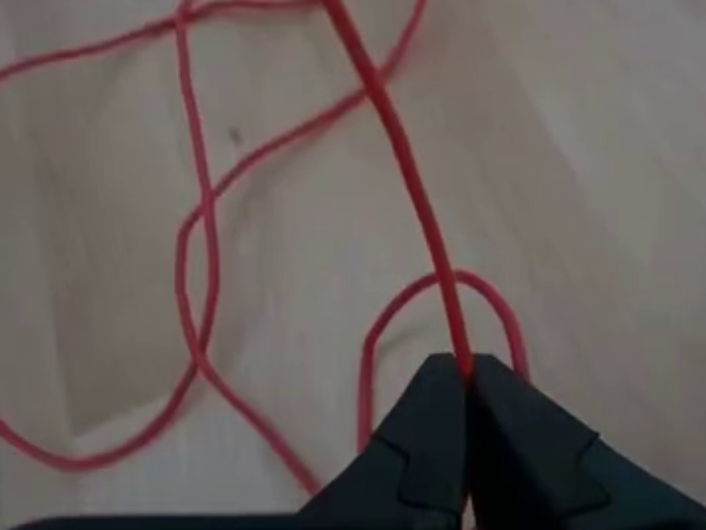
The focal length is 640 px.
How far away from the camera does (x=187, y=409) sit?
14.8 cm

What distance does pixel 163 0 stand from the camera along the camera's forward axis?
198 millimetres

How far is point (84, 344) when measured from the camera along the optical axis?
162 millimetres

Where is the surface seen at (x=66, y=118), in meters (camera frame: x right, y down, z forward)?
(-0.082, -0.042, 0.192)

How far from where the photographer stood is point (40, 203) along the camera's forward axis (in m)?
0.182

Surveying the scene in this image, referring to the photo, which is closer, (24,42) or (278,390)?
(278,390)

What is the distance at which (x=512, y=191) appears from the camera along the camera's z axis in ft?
0.475

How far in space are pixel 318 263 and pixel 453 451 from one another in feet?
0.290

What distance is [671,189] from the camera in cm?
13.4

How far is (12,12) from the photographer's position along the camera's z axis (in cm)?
21.5

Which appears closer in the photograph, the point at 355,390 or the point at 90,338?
the point at 355,390

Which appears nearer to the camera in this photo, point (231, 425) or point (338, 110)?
point (231, 425)

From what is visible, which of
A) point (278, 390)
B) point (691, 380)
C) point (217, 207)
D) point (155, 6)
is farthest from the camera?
point (155, 6)

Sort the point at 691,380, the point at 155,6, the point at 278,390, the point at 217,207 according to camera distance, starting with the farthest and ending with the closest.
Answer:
the point at 155,6 → the point at 217,207 → the point at 278,390 → the point at 691,380

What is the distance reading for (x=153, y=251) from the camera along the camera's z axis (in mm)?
166

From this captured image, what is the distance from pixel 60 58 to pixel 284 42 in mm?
73

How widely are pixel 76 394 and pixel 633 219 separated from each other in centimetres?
13.5

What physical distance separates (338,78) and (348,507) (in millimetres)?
133

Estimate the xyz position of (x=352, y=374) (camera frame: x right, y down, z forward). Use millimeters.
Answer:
(0, 24, 140)

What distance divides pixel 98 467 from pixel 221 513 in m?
0.033

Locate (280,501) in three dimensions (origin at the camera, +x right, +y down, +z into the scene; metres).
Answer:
(-0.015, 0.049, 0.135)

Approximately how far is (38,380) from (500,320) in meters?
0.112

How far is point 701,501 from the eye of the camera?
112 millimetres
